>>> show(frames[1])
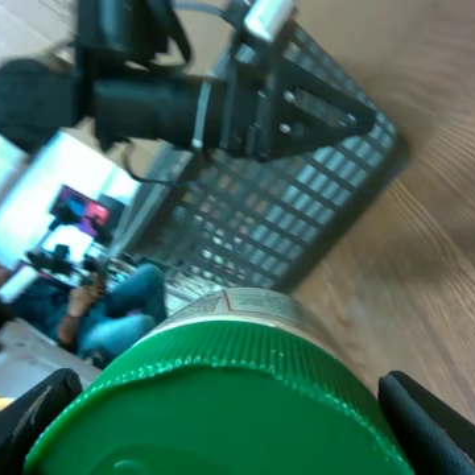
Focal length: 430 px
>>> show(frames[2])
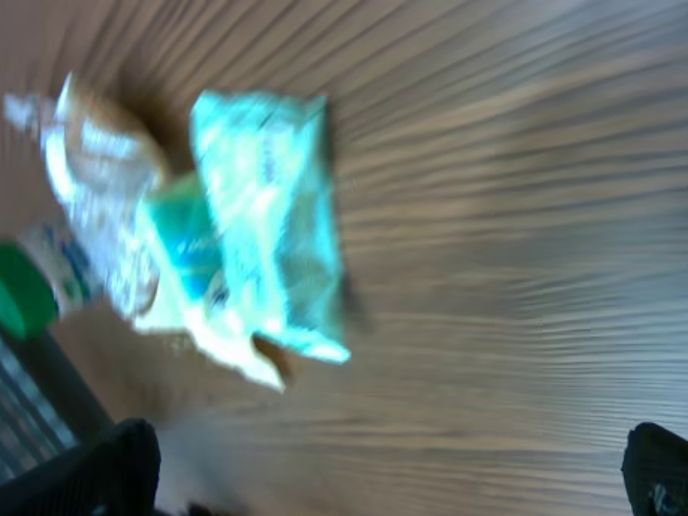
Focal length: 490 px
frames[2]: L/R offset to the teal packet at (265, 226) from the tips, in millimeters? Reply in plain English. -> Seen from the wrist camera, the teal packet at (265, 226) is offset from the fingertips by 60 mm left.
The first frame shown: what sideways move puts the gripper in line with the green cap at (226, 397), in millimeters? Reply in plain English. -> For the fingers to line up with the green cap at (226, 397), the hand should shift 1 mm left.
